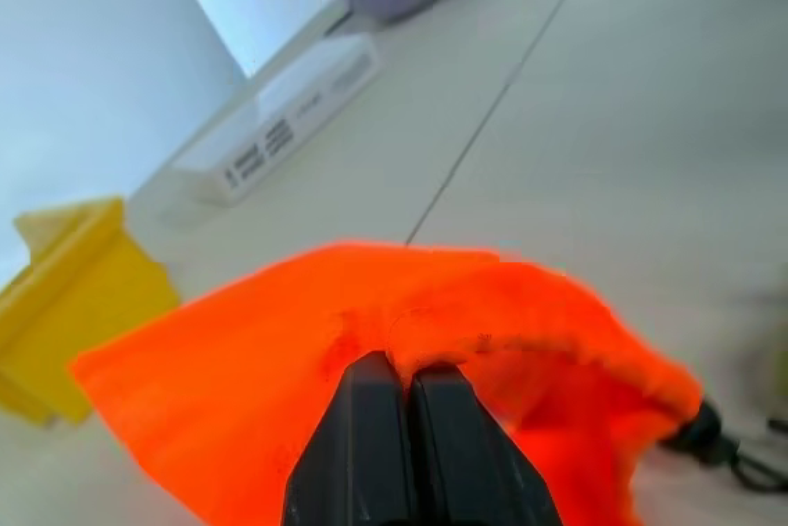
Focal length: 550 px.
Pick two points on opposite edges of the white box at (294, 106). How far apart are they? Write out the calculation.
Actual span ≈ 19.7 cm
Edge pixels: (196, 188), (371, 43)
Span in pixels = √((371 - 196)² + (188 - 43)²) = 227 px
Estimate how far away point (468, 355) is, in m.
0.09
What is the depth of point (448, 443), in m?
0.07
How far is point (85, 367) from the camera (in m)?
0.21
